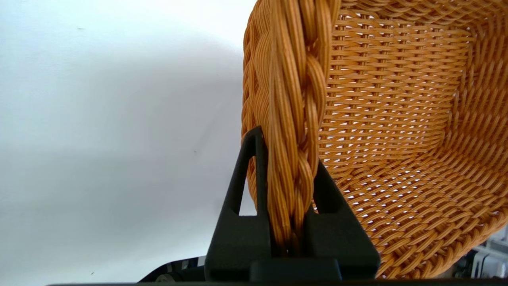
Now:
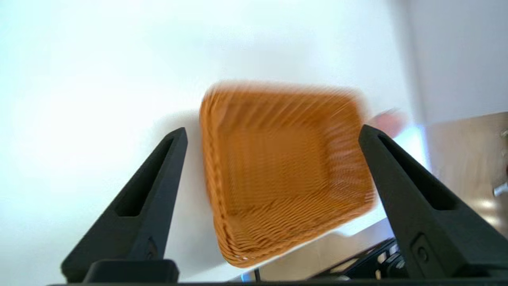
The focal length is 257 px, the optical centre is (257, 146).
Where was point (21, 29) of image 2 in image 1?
out of view
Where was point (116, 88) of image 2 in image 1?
[192, 26]
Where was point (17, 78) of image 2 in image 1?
out of view
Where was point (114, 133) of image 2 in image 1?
[178, 73]
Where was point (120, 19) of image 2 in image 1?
out of view
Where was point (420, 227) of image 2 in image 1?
on the gripper
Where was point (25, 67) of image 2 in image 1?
out of view
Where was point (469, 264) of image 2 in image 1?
on the gripper
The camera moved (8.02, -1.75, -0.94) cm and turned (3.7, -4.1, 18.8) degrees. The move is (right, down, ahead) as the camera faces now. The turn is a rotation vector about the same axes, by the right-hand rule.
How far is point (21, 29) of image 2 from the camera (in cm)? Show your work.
Same point in image 1: out of view, so can't triangulate
Depth by eye ≈ 25.6 cm
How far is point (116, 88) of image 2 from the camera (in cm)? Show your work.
Same point in image 1: (192, 26)
Lens distortion: small
With the camera's turn undone = (192, 26) rotated by (-3.7, 4.1, -18.8) degrees = (181, 70)
Disparity in x = 181 - 116 = 65 px
Pixels from centre = 181 - 257 = -76 px
Depth = (focal length * move right - pixels from centre * move ahead) / disparity = (257 * 8.02 - (-76) * (-0.94)) / 65 = (2061.14 - 71.44) / 65 = 1989.7 / 65 = 30.6 cm
